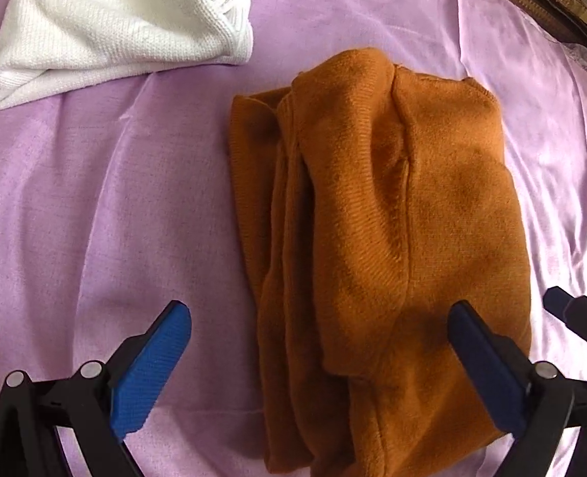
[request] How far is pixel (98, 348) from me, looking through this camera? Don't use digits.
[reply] Eleven centimetres.
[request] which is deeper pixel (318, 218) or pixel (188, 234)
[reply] Pixel (188, 234).
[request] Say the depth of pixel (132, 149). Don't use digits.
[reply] Fourteen centimetres.
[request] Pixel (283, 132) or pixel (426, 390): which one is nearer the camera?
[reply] Pixel (426, 390).
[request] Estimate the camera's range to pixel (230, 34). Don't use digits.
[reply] Thirteen centimetres.
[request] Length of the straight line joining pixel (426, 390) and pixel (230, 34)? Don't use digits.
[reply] Eighteen centimetres.
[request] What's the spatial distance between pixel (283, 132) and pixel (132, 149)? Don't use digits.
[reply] Eight centimetres.
